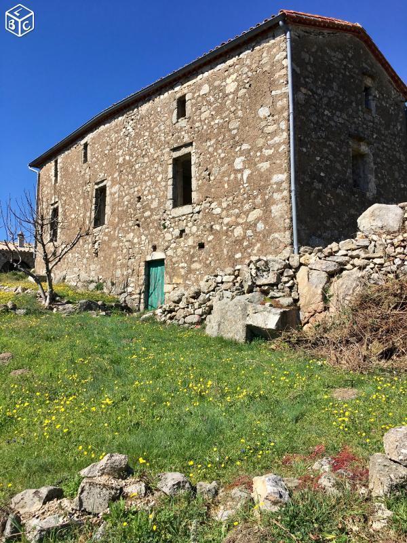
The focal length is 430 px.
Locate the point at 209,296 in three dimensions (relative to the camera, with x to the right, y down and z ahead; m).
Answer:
(0.14, 0.63, 10.64)

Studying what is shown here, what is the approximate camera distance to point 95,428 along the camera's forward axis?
14.9 feet

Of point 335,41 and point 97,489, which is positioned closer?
point 97,489

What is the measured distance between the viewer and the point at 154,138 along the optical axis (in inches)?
524

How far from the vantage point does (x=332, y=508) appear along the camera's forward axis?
115 inches

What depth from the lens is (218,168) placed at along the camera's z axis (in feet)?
36.3

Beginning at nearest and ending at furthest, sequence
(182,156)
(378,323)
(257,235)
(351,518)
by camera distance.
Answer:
1. (351,518)
2. (378,323)
3. (257,235)
4. (182,156)

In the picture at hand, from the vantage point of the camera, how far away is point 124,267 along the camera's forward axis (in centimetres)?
1398

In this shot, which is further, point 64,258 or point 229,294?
point 64,258

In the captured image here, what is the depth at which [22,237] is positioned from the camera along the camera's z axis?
18.3 metres

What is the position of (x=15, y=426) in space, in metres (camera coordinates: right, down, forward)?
(-2.10, 1.73, 4.77)

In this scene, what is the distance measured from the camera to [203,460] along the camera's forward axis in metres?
3.78

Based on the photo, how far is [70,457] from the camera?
400 cm

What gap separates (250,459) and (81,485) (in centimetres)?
143

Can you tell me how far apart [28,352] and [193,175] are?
6.63 meters

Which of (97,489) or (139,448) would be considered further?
(139,448)

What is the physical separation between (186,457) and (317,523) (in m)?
1.38

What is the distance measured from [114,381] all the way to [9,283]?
12908mm

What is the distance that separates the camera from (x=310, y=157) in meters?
9.95

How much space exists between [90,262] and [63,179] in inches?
188

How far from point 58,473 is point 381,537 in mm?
2622

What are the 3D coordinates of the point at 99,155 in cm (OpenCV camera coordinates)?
(-388, -433, 1595)

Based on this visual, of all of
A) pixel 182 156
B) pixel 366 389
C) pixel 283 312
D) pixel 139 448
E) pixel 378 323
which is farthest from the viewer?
pixel 182 156
